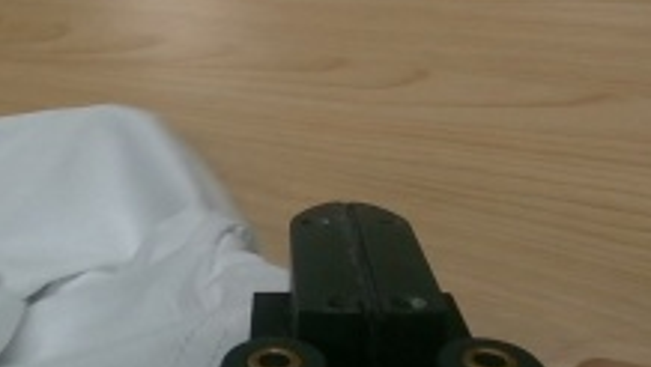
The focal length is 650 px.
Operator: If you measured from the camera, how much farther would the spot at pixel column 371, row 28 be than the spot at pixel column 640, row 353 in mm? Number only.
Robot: 97
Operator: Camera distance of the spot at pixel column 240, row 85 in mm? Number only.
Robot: 265
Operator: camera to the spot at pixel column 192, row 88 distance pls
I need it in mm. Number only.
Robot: 266
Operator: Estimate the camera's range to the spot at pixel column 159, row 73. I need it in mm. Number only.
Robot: 275
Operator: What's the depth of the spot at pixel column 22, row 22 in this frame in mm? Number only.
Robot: 309
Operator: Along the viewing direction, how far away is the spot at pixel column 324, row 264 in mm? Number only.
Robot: 88
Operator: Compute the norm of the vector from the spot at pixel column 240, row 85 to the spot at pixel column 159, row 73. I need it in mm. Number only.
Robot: 38
